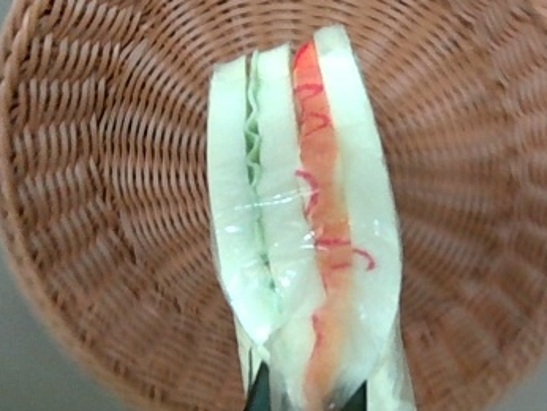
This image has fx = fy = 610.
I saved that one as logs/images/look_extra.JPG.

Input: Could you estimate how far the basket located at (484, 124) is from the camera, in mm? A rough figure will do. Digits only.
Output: 298
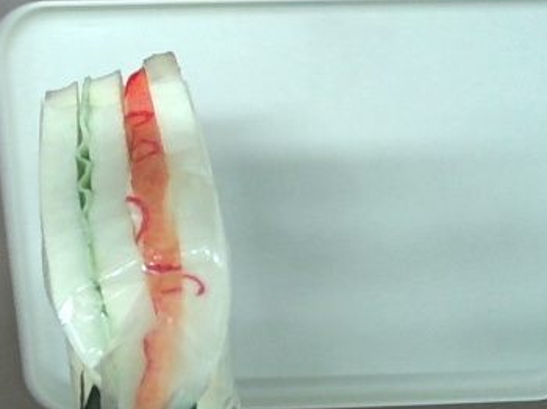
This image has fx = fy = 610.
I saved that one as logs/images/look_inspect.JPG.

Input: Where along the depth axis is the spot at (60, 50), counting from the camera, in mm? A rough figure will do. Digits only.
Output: 342
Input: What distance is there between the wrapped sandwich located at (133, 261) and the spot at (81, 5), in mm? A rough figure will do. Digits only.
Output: 237
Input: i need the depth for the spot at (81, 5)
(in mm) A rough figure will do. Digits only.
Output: 337
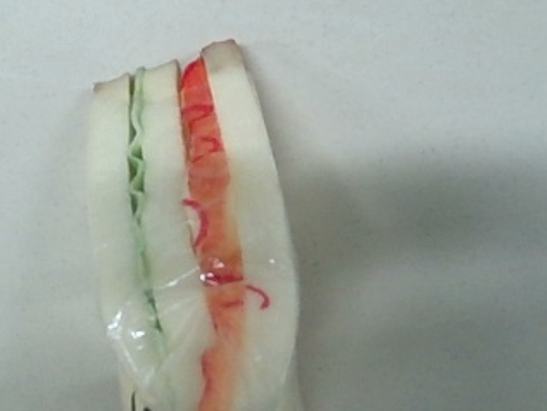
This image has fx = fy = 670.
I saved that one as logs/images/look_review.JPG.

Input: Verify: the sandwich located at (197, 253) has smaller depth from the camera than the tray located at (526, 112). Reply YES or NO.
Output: YES.
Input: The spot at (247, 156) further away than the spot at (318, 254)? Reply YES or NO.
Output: NO.
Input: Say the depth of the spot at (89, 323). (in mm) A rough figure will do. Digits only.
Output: 225
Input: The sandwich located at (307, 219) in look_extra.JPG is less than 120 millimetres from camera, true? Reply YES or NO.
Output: NO.
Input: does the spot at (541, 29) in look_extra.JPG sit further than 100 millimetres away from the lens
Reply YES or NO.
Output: YES.
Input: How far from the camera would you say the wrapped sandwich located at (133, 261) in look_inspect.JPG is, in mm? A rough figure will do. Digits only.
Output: 152
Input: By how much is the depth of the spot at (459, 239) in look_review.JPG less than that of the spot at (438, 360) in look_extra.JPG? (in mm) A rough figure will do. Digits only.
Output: 94
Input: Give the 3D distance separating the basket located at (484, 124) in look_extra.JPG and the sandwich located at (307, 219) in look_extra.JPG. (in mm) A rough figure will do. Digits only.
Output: 175
